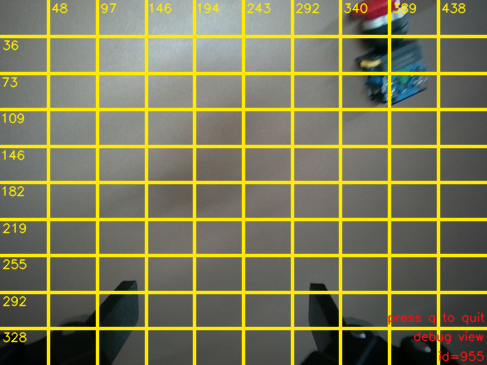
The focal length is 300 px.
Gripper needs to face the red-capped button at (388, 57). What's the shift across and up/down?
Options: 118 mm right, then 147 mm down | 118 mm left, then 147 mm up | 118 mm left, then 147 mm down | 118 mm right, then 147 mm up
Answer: 118 mm right, then 147 mm up
